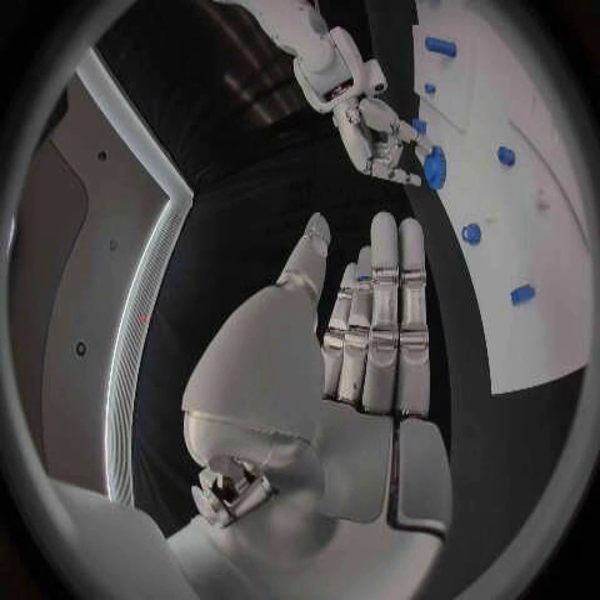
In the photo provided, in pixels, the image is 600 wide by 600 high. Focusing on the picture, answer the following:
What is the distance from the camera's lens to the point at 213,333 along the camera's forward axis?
73.7cm

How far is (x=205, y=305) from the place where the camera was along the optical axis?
813 millimetres

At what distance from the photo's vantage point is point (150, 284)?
35.67 inches

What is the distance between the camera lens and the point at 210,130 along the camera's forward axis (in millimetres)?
1006

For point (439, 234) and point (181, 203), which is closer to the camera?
point (439, 234)

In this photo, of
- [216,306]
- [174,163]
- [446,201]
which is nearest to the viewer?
[446,201]

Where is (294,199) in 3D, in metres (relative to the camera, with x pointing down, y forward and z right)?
(-0.472, 0.930, -0.046)

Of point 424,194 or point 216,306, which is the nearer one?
point 424,194

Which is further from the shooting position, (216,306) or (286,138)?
(286,138)

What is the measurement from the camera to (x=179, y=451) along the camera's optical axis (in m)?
0.554

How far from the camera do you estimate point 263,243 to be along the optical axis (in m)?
0.869

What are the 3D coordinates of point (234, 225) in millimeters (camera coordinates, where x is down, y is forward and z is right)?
(-386, 1005, -430)

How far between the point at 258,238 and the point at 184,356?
0.630 metres

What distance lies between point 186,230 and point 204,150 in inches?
22.95

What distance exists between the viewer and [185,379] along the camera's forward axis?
0.679 meters

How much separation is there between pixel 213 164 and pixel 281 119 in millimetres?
688

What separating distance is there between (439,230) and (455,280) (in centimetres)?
9.1

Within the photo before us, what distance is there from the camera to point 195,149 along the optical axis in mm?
1094

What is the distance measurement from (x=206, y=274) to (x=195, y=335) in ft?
0.985

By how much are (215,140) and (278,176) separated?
0.661 metres

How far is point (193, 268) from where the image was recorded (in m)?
0.965

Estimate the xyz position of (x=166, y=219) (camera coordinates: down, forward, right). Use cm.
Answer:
(-52.5, 106.4, -108.1)

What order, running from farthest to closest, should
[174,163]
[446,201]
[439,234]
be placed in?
[174,163] > [439,234] > [446,201]
